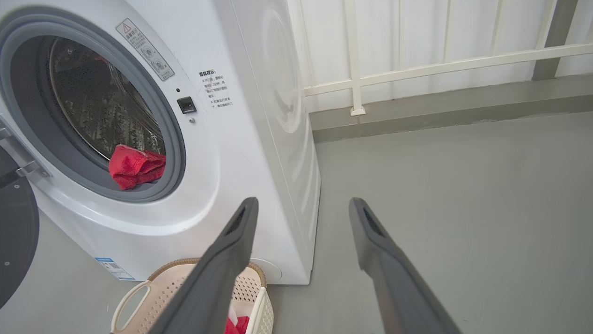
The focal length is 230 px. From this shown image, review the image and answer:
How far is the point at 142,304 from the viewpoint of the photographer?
46.7cm

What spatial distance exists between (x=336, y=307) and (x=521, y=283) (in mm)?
392

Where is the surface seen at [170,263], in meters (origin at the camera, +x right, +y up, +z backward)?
(-0.299, -0.227, -0.521)

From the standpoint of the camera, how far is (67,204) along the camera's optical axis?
1.609 feet

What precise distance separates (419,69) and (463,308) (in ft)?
3.43

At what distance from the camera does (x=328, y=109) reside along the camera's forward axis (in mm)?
1356

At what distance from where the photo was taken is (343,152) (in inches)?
42.69

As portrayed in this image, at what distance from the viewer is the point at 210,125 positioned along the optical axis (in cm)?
33.1

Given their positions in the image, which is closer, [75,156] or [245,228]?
[245,228]

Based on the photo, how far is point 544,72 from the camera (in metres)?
1.05

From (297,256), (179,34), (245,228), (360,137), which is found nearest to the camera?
(245,228)

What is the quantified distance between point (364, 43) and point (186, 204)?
1.09 m

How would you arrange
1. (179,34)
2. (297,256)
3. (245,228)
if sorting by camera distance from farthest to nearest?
(297,256) > (179,34) > (245,228)

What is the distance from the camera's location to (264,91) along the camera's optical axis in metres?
0.37

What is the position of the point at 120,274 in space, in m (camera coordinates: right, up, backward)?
(-0.522, -0.318, -0.641)

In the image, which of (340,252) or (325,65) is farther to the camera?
(325,65)

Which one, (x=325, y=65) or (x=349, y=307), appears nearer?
(x=349, y=307)

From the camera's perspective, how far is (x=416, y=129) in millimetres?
1099

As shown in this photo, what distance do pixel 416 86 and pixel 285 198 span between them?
117.4 cm

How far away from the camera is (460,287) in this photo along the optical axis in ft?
1.53

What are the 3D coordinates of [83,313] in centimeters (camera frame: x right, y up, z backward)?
(-64.1, -43.7, -62.3)

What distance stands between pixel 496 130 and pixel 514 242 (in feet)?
2.04

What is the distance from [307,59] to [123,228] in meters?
1.04
